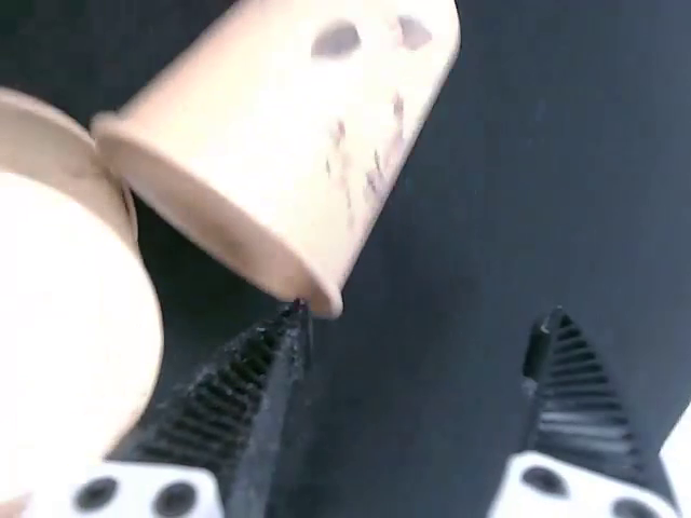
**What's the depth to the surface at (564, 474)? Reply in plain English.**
The surface at (564, 474) sits 75 mm from the camera.

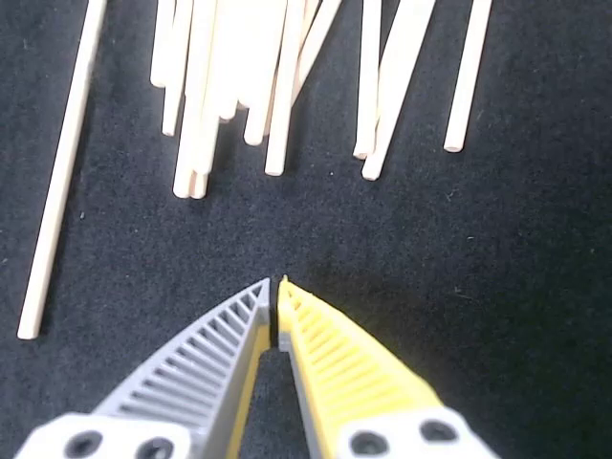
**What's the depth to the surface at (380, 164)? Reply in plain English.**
The surface at (380, 164) sits 148 mm from the camera.

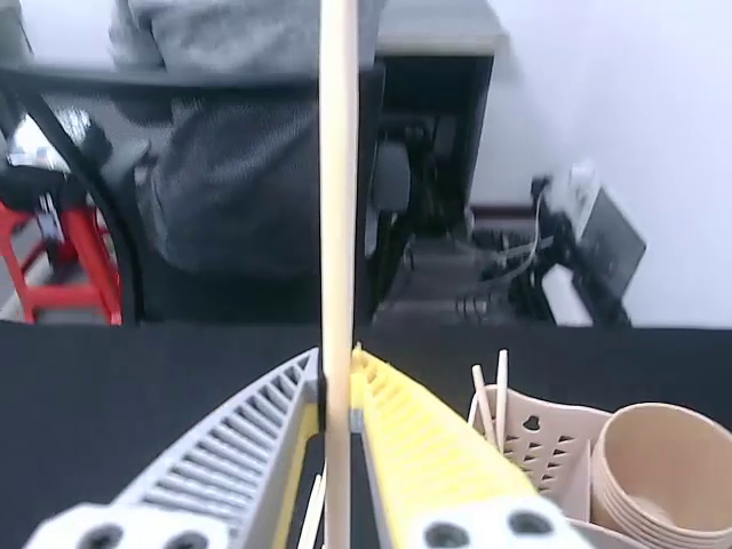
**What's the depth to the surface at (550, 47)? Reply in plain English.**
The surface at (550, 47) sits 1658 mm from the camera.

